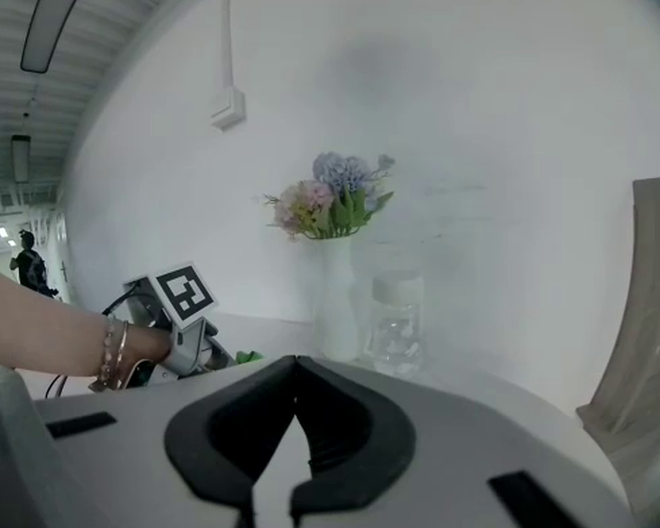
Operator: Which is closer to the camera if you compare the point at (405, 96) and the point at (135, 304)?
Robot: The point at (135, 304).
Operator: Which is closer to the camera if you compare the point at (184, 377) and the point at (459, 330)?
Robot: The point at (184, 377).
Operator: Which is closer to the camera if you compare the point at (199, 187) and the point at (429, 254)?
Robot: The point at (429, 254).
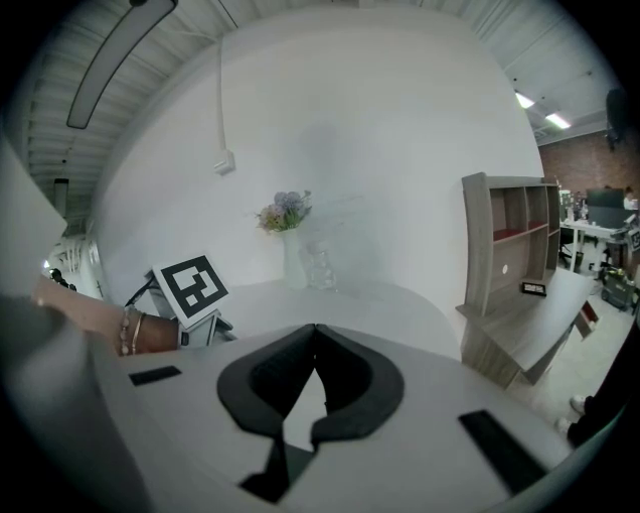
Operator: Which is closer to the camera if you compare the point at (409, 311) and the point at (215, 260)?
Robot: The point at (409, 311).
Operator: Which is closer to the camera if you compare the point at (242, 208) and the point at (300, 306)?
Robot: The point at (300, 306).
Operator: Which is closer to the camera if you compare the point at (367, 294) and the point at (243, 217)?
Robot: The point at (367, 294).
